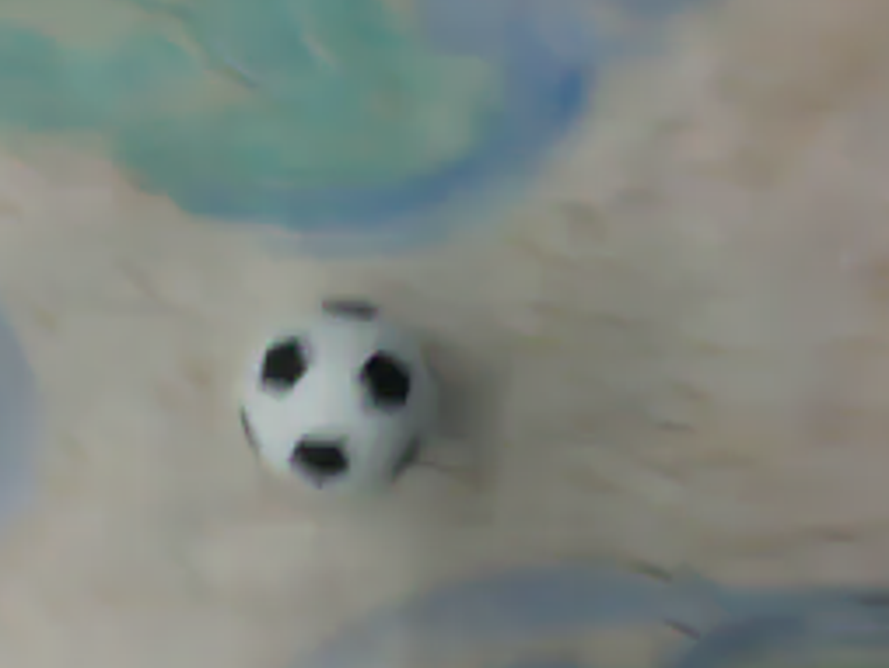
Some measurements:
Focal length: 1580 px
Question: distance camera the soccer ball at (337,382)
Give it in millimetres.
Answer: approximately 292 mm

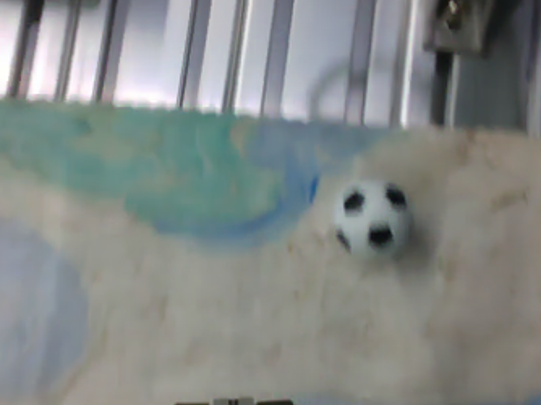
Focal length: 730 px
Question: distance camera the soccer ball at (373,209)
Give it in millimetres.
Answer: approximately 301 mm

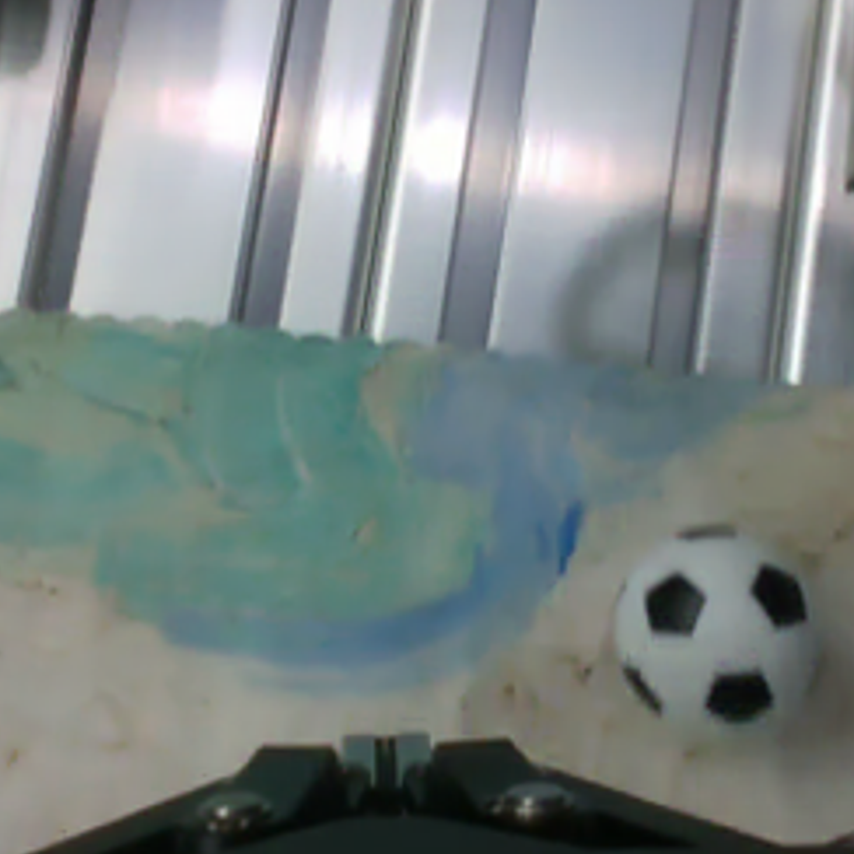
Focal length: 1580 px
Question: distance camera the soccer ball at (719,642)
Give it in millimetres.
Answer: approximately 255 mm

